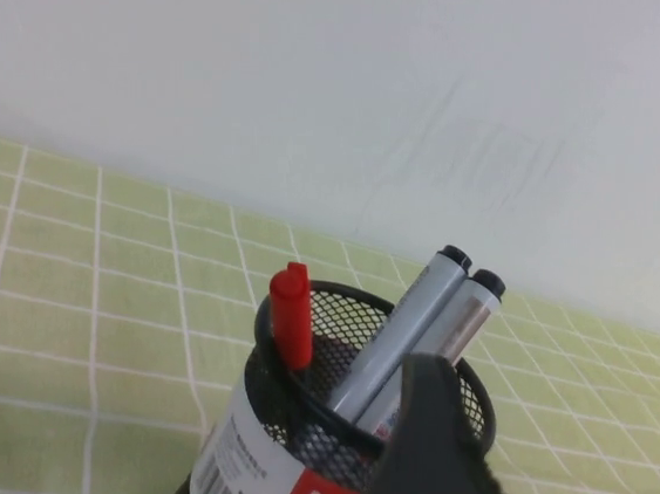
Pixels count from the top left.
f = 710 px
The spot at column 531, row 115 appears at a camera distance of 0.559 m.
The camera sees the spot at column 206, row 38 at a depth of 0.474 m.
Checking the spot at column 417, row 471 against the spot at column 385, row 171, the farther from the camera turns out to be the spot at column 385, row 171.
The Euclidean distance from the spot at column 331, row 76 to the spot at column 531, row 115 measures 0.166 m.
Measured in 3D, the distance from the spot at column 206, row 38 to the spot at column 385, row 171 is 0.170 m.
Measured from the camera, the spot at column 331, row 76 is 0.507 m away.
